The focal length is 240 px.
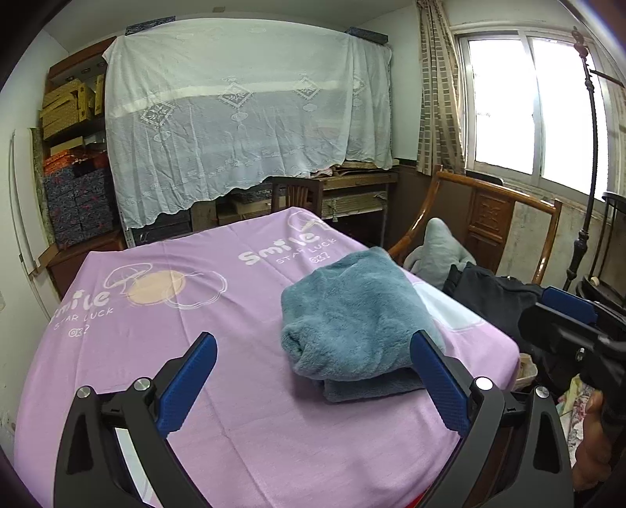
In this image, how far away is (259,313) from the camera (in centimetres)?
39.3

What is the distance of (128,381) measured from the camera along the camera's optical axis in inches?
9.39

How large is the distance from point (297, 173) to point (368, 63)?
1.01m

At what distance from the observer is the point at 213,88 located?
3.048 feet

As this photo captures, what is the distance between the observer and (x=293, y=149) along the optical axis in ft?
4.27

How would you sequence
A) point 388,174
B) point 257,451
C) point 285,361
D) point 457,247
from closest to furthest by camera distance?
point 257,451, point 285,361, point 457,247, point 388,174

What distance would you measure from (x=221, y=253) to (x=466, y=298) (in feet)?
2.12

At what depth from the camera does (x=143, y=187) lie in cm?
95.9

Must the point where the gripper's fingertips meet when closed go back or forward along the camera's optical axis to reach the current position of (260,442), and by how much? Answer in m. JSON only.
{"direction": "forward", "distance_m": 0.067}

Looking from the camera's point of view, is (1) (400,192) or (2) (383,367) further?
(1) (400,192)

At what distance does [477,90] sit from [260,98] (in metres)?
1.39

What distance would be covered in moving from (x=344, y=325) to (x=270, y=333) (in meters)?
0.13

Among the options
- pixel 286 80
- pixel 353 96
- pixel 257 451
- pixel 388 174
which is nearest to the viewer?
pixel 257 451

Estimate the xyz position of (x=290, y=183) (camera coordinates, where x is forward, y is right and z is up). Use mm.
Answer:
(1210, -124, 428)

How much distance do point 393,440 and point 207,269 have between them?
508mm

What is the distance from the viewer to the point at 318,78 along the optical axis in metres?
1.16

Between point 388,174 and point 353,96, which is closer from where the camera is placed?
point 353,96

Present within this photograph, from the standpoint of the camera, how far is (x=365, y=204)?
1639mm

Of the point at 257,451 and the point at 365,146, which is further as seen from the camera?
the point at 365,146

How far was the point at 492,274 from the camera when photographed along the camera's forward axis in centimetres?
53.5

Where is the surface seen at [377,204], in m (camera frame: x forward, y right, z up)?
(1.688, 0.466, 0.441)

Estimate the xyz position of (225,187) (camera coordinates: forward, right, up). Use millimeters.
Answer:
(1217, -486, 428)

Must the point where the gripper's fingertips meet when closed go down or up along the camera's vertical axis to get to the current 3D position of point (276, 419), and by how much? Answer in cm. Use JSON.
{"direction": "down", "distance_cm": 13.8}

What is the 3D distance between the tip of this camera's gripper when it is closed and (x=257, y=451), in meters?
0.18

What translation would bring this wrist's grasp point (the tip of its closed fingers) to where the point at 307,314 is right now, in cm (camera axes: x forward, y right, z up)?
(16.7, -0.8, -2.7)

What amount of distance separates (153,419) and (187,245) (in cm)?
69.7

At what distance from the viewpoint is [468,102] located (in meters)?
1.04
